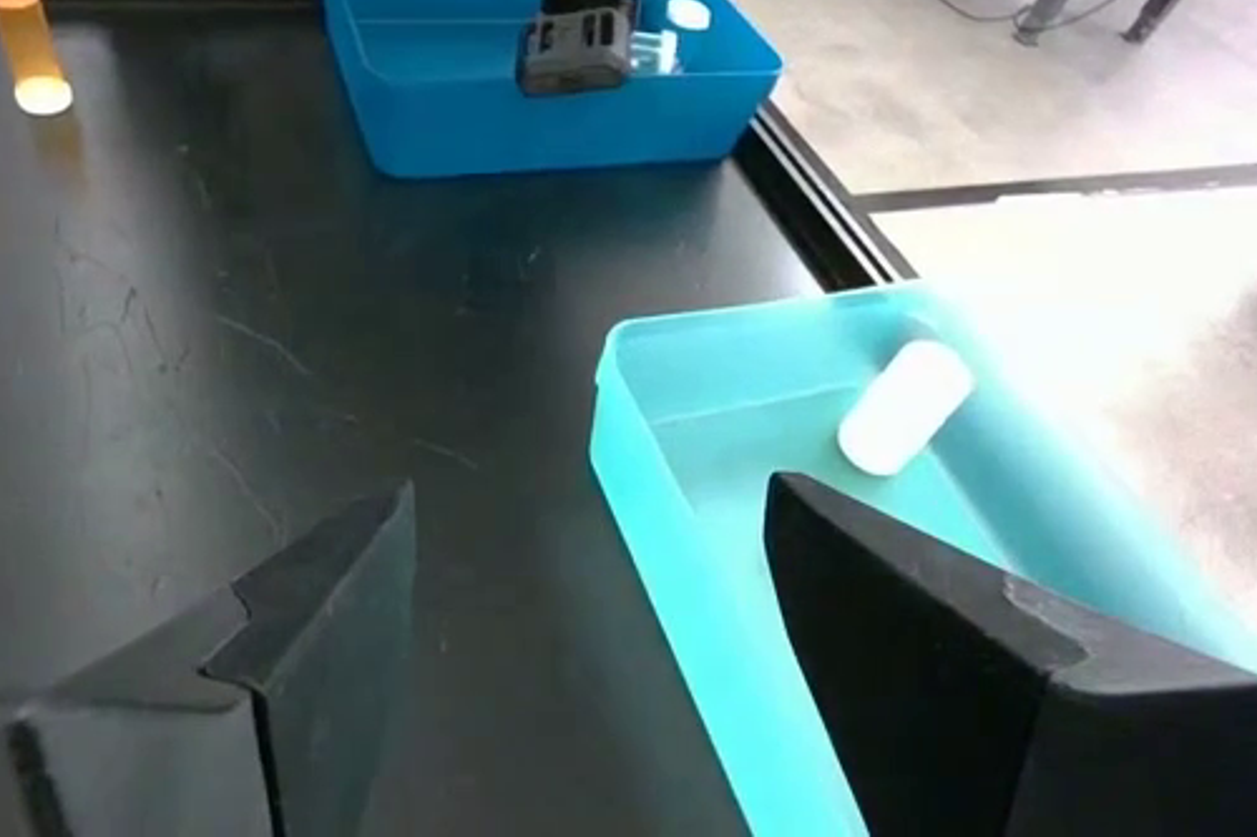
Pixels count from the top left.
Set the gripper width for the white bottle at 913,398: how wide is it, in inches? Something like 1.3 inches.
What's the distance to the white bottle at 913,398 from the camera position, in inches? 13.8 inches, roughly.
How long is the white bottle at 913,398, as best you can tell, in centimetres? That's around 6.8 centimetres.
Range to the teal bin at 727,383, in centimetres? 37.9 centimetres.
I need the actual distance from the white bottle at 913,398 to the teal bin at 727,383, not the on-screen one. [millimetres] Just about 79 millimetres.
